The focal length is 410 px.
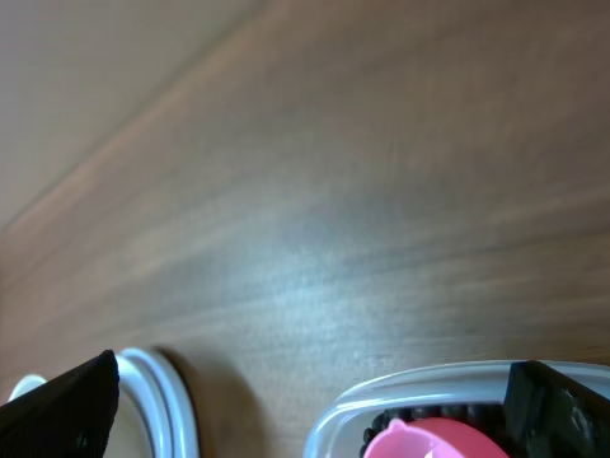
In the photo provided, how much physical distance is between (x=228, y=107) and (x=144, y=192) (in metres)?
0.145

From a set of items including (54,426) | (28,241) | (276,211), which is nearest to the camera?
(54,426)

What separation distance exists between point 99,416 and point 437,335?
0.179 m

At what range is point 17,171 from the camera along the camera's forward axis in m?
0.555

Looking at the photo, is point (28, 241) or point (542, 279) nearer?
point (542, 279)

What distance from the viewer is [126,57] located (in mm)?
386

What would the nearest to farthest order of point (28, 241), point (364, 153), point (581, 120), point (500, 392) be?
point (500, 392), point (581, 120), point (364, 153), point (28, 241)

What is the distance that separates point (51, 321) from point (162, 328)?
10.75 inches

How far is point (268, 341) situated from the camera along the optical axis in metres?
0.305

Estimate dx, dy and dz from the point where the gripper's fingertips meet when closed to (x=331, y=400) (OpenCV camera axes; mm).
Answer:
(14, 76, 171)

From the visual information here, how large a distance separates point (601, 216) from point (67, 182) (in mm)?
603

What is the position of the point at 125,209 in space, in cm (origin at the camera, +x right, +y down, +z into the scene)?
(-19.7, -2.2, 45.9)

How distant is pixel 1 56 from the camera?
361mm

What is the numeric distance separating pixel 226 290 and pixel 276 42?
202mm

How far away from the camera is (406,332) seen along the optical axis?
236 millimetres

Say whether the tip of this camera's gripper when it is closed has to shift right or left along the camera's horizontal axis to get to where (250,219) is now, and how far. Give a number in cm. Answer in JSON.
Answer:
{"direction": "left", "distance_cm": 4.5}

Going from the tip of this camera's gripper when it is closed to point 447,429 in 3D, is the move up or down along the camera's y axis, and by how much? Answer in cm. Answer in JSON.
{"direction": "down", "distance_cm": 4.1}

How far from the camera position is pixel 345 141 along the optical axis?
0.900ft

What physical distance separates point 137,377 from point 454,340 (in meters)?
0.261

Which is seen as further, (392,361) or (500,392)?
(392,361)

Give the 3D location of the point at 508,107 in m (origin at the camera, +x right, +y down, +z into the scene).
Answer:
(0.106, -0.063, 0.208)

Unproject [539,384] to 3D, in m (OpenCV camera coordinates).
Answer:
(0.049, 0.032, 0.084)

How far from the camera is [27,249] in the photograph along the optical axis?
0.654m

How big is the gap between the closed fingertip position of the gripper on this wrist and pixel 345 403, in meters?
0.088

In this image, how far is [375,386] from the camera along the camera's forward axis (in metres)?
0.167

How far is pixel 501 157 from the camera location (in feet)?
0.686

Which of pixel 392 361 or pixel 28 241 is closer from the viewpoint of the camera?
pixel 392 361
